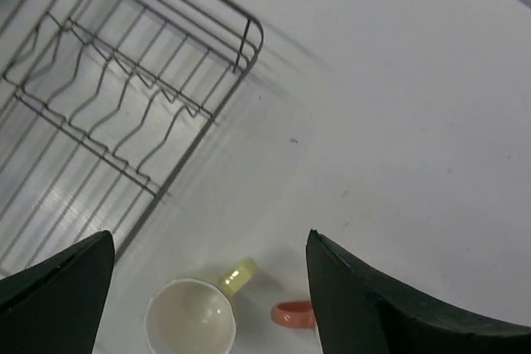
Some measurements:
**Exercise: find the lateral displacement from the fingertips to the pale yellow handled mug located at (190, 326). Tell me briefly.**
Close to 3.0 cm left.

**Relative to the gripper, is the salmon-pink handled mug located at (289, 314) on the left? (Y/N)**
N.

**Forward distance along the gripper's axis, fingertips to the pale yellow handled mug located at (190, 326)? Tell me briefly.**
8.3 cm along the approach axis.

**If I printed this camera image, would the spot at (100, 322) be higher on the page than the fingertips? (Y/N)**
N.

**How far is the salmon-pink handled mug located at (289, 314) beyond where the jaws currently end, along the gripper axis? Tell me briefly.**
7.4 cm more.

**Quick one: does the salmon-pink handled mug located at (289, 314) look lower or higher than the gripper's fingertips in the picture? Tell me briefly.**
In the picture, the salmon-pink handled mug located at (289, 314) appears lower than the gripper's fingertips.

